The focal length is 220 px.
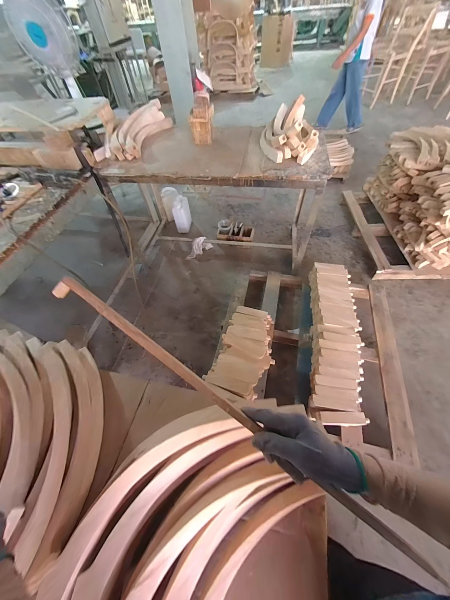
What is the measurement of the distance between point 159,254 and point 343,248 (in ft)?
5.31

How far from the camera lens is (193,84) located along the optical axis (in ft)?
6.58

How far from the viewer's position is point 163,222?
212.6 centimetres

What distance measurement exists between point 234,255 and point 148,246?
2.524 feet

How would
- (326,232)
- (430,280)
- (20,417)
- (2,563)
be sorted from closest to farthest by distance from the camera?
1. (2,563)
2. (20,417)
3. (430,280)
4. (326,232)

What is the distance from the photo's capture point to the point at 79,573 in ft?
1.30

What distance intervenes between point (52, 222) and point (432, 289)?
2394mm

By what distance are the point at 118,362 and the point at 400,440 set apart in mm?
1549

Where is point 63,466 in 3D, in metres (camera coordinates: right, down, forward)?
(-0.383, 0.395, 0.528)

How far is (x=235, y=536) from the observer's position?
0.48m

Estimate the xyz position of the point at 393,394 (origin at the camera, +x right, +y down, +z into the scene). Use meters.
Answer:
(0.861, 0.479, 1.133)

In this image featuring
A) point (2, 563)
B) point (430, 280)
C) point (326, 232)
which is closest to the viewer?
point (2, 563)

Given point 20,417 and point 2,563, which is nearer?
point 2,563

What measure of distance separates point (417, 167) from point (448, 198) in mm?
454

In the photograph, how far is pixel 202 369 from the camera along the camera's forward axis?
134.6 cm

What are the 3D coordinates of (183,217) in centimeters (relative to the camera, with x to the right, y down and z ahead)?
(-37.5, -75.1, 202.4)

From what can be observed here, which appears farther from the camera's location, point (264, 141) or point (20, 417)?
point (264, 141)

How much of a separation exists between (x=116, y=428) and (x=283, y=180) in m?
1.23

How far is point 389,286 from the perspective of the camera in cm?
163.7

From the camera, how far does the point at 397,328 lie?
143.1cm

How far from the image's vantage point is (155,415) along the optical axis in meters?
0.67

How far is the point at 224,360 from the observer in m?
0.96

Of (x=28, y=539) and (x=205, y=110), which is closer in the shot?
(x=28, y=539)
